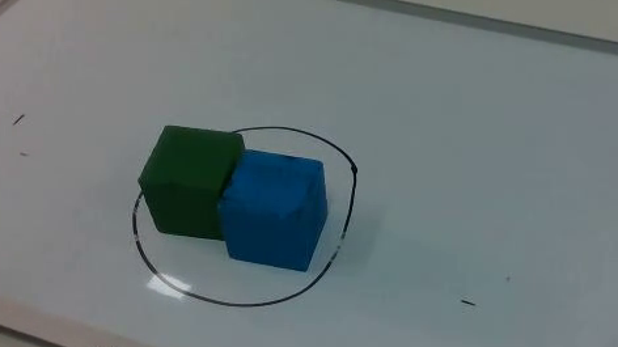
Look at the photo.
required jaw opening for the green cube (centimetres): 5.2
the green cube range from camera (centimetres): 46.5
